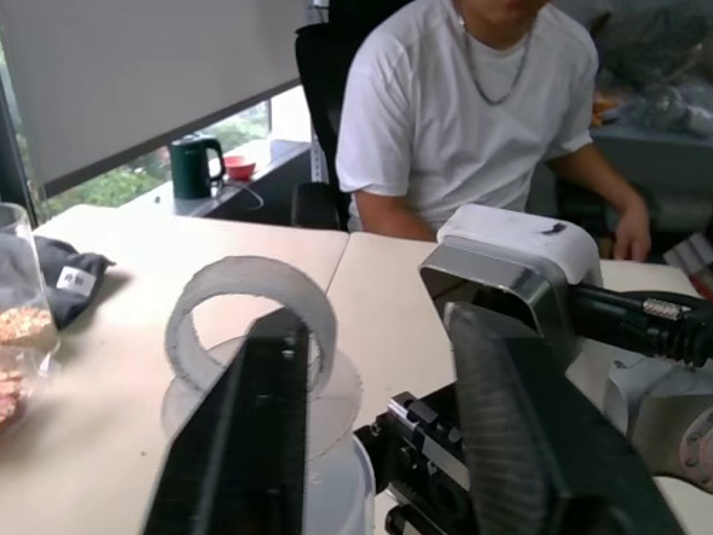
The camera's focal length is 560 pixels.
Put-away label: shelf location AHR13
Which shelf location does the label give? AHR13
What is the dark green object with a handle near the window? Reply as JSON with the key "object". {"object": "mug"}
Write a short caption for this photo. Robot gripper over a cluttered table
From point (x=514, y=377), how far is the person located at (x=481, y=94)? 93.5 centimeters
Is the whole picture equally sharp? No, the gripper fingers closest to the camera look blurry.
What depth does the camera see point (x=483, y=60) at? 92.5 centimeters
